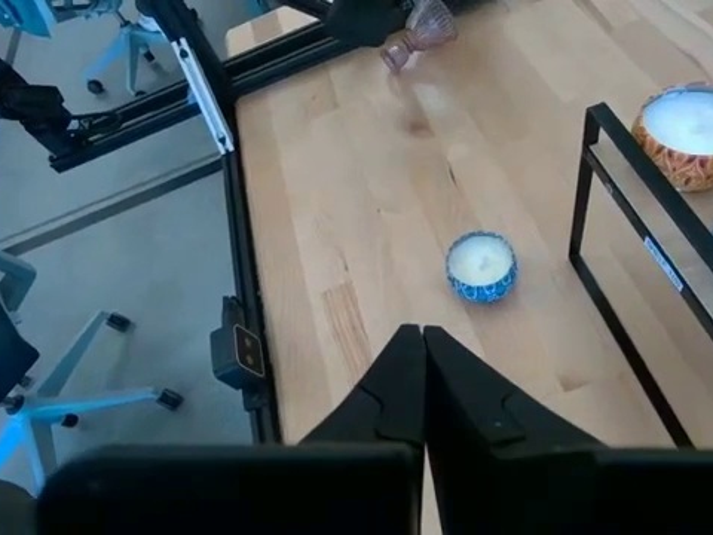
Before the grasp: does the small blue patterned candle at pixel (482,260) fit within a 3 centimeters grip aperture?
no
